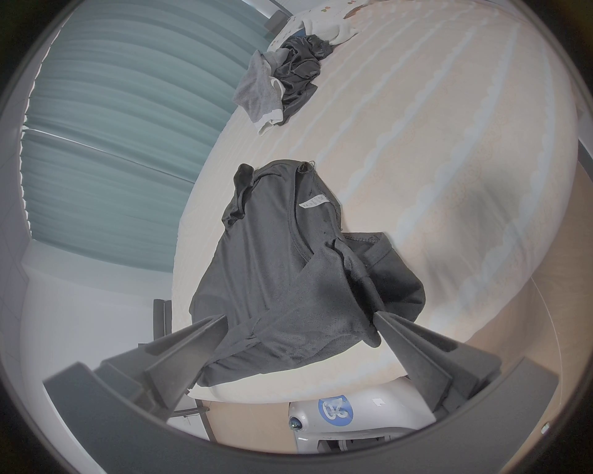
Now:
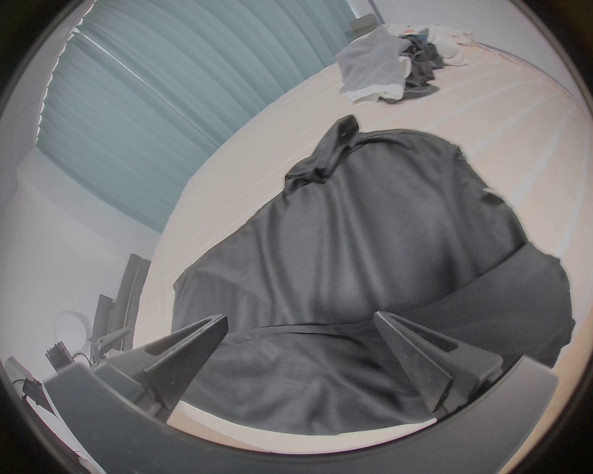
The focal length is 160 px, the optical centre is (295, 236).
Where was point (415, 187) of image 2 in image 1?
[278, 210]
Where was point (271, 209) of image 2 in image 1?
[222, 243]
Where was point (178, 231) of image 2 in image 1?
[183, 269]
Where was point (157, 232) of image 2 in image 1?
[169, 273]
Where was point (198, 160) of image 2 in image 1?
[182, 200]
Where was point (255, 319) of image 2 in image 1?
[227, 314]
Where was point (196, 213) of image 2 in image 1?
[190, 252]
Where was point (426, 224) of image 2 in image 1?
[282, 237]
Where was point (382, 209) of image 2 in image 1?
[264, 232]
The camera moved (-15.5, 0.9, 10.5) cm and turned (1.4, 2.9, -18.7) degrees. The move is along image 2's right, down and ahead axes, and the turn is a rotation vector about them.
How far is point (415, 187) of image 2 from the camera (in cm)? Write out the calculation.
Match in image 1: (278, 210)
Lens distortion: too large to triangulate
Estimated depth ≈ 14.5 cm
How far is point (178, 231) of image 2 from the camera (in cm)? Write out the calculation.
Match in image 1: (183, 269)
Lens distortion: too large to triangulate
Estimated depth ≈ 61.2 cm
